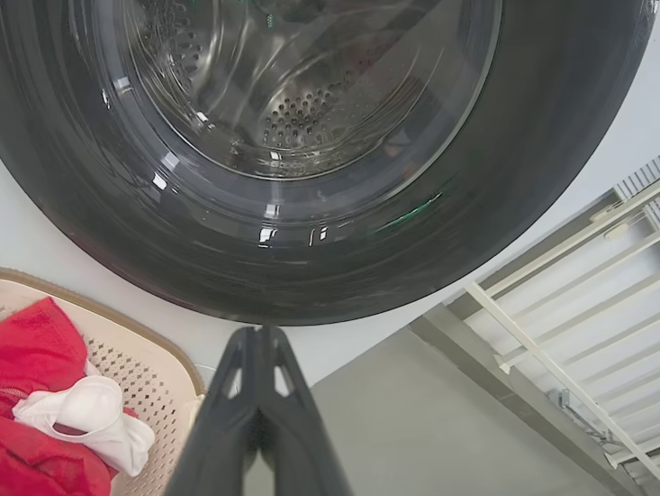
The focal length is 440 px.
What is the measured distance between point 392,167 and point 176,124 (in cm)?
20.1

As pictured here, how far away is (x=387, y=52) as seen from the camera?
395mm

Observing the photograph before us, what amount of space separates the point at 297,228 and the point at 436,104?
0.535 feet

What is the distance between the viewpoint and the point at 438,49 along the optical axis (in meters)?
0.38

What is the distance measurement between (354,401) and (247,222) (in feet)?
2.32

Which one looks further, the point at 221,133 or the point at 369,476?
the point at 369,476

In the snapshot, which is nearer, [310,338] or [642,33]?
[642,33]

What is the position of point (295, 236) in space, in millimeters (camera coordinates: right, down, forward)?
(-35, -12, 445)

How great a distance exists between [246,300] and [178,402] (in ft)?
0.54

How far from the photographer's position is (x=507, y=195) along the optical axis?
15.88 inches

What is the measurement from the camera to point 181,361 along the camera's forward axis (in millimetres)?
477

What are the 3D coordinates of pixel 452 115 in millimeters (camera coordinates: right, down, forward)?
(100, -109, 397)

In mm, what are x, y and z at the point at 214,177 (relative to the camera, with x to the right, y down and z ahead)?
(-112, -70, 423)

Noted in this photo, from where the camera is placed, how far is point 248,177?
0.43 meters

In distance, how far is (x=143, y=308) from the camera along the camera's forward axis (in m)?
0.45

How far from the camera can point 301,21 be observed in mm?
387

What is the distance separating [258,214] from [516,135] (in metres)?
0.23

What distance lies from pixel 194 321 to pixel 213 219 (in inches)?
4.97

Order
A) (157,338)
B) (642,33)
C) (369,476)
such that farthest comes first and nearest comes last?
(369,476) > (157,338) > (642,33)

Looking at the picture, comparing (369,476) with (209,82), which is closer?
(209,82)

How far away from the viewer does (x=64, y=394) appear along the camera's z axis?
0.37m

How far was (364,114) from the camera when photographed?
423 mm

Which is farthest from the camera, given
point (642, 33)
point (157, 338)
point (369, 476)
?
point (369, 476)
